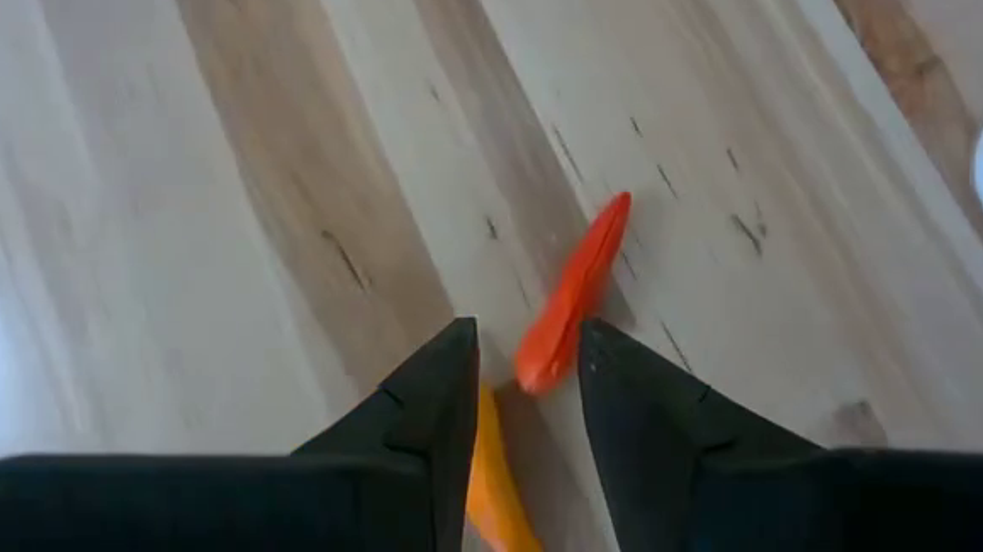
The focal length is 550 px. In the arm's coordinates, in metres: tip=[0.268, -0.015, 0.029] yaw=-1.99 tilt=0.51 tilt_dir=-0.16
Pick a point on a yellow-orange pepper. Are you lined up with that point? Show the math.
Yellow-orange pepper: pixel (489, 476)
Where the gripper would land: (542, 343)
Error right in the picture ≈ -0.014 m
Error up in the picture ≈ -0.033 m
Picture right, in the arm's axes = (cos(yaw), sin(yaw)) = (cos(-1.99), sin(-1.99)) = (-0.407, -0.913)
Picture up, in the arm's axes = (-sin(yaw), cos(yaw)) = (0.913, -0.407)
Move = error right * picture right + error up * picture up = -0.014 * (-0.407, -0.913) + (-0.033) * (0.913, -0.407) = (-0.024, 0.026) m
Target = tip + move = (0.268, -0.015) + (-0.024, 0.026) = (0.244, 0.011) m
Length of the move = sqrt((-0.024)^2 + 0.026^2) = 0.035 m
Lined up (within 0.02 m)? 0.035 >= 0.02, so no
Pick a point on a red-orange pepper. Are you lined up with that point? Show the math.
Red-orange pepper: pixel (574, 289)
Where the gripper would land: (542, 343)
Error right in the picture ≈ 0.008 m
Error up in the picture ≈ 0.014 m
Picture right, in the arm's axes = (cos(yaw), sin(yaw)) = (cos(-1.99), sin(-1.99)) = (-0.407, -0.913)
Picture up, in the arm's axes = (-sin(yaw), cos(yaw)) = (0.913, -0.407)
Move = error right * picture right + error up * picture up = 0.008 * (-0.407, -0.913) + 0.014 * (0.913, -0.407) = (0.010, -0.013) m
Target = tip + move = (0.268, -0.015) + (0.010, -0.013) = (0.278, -0.028) m
Length of the move = sqrt(0.010^2 + (-0.013)^2) = 0.016 m
Lined up (within 0.02 m)? 0.016 < 0.02, so yes
